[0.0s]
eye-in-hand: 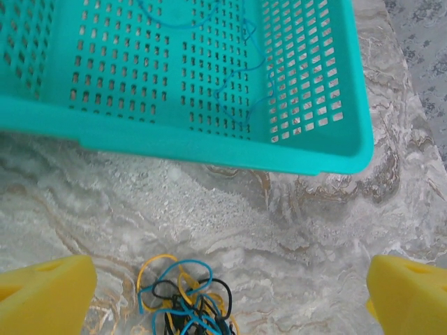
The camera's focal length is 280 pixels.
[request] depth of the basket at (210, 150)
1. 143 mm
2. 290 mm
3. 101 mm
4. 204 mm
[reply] 1
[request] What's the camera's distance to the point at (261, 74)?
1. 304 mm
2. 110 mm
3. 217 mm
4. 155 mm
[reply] 1
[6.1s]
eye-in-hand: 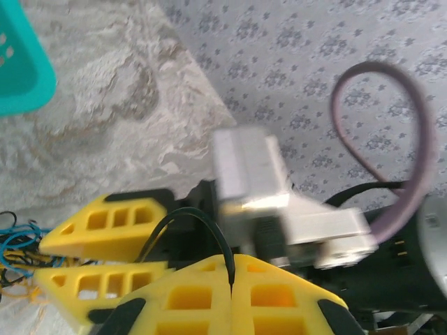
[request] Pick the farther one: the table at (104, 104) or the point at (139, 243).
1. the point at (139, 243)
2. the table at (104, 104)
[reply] 2
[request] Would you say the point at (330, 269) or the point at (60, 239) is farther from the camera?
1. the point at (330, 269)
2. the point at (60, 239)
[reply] 1
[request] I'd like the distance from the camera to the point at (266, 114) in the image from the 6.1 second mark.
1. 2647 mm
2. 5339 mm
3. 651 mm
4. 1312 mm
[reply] 3
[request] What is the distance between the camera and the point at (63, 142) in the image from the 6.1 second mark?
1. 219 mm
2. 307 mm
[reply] 2
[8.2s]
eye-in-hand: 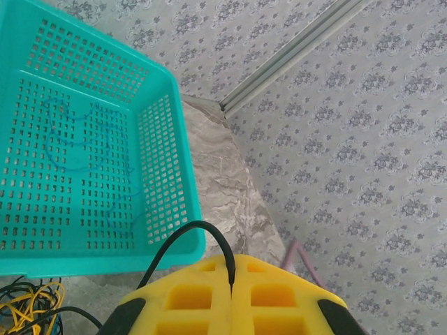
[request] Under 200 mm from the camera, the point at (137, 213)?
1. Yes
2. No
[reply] 2
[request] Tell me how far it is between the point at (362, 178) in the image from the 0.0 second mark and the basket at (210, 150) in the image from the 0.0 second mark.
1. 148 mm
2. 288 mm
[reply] 2
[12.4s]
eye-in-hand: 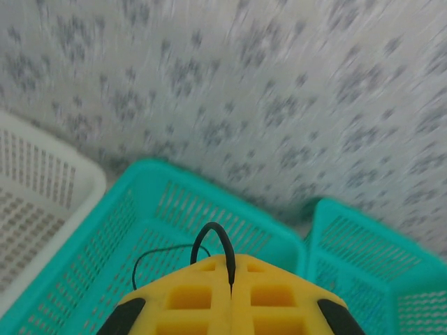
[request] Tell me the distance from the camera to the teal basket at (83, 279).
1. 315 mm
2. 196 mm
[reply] 1
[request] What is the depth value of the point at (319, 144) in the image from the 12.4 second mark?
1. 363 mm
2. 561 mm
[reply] 1
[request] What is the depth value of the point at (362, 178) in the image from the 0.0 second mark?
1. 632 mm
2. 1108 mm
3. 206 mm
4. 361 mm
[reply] 4
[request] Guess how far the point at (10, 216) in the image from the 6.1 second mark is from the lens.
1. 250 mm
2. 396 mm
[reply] 1
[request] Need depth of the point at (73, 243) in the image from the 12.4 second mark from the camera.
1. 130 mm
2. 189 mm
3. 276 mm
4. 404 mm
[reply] 3
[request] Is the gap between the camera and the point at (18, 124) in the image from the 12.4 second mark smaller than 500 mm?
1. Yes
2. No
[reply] 1
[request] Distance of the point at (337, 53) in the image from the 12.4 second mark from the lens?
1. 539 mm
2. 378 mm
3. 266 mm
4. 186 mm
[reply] 3
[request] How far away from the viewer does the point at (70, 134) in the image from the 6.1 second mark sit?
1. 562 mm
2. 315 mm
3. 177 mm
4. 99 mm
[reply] 2
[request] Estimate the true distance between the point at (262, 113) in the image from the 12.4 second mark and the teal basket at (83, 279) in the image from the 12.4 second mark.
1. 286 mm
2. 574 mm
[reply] 1
